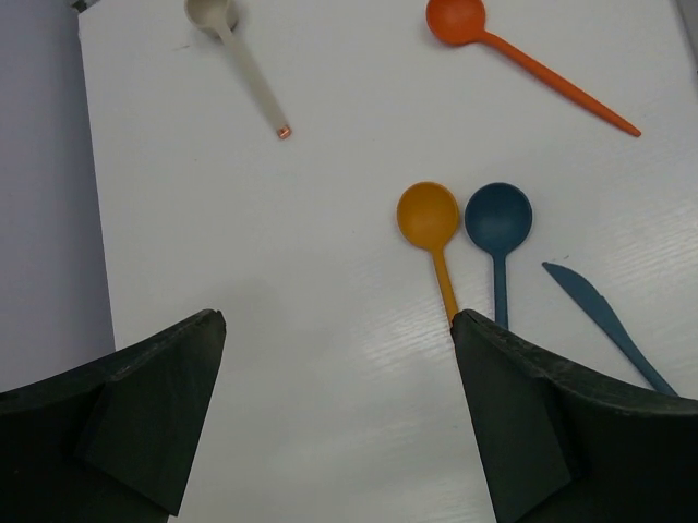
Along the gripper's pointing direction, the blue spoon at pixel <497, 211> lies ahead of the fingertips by 0.119 meters.
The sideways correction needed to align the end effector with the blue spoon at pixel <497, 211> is 0.100 meters right.
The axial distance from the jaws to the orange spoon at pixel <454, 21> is 0.259 meters.
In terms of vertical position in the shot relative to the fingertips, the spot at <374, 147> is further up.
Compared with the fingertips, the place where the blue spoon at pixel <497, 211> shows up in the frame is higher.
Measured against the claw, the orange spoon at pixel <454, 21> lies right.
